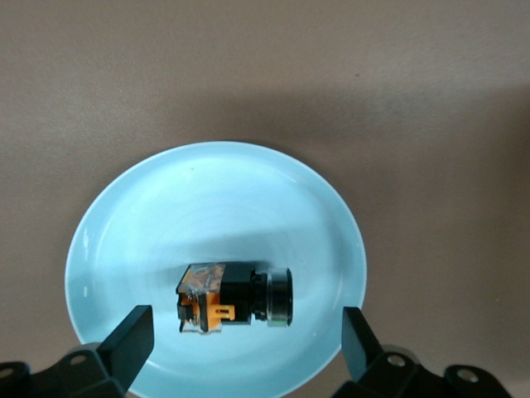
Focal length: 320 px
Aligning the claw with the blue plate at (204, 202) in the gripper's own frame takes 3 cm left and 6 cm up.
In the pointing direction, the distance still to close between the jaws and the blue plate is 4 cm.
